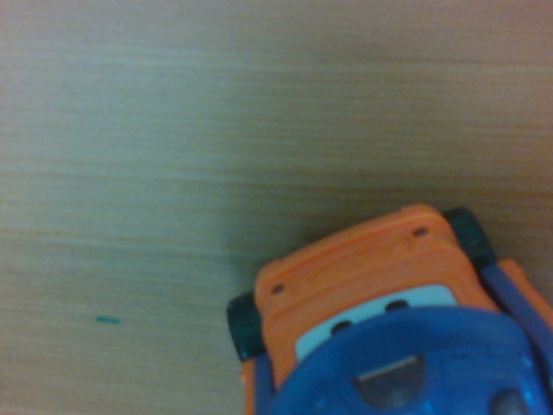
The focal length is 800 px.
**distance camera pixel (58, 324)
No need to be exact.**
approximately 0.17 metres

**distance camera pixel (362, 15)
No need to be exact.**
approximately 0.15 metres

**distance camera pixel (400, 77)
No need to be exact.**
approximately 0.15 metres

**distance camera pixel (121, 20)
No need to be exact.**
approximately 0.15 metres

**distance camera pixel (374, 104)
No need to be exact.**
approximately 0.15 metres

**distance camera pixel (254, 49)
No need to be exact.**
approximately 0.15 metres

